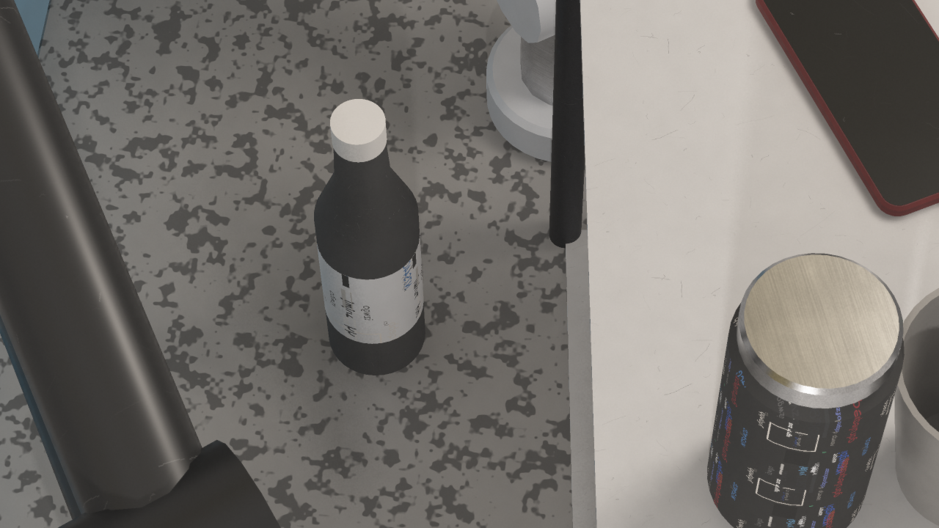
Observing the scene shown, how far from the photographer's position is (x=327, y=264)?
4.595 ft

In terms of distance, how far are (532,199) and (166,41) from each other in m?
0.274

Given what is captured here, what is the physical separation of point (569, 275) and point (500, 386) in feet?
0.287

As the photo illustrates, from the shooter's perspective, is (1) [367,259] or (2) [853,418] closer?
(2) [853,418]

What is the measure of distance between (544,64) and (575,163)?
92 millimetres

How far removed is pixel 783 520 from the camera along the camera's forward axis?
3.460 feet

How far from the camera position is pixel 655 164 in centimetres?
119.2

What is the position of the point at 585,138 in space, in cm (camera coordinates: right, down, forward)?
(5.7, -6.2, 120.1)

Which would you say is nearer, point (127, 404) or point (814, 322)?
point (127, 404)

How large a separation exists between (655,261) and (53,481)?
0.468 meters

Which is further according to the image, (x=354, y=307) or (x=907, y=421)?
(x=354, y=307)

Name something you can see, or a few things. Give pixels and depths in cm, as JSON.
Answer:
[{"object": "jar", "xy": [805, 394], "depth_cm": 96.3}]

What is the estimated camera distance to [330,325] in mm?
1471

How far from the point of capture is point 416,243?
4.589 ft

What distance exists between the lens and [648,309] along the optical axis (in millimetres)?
1150

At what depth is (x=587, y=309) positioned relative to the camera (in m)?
1.509

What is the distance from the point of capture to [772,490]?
103.4cm

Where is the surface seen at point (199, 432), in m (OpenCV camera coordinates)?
(-0.164, 0.102, 1.474)
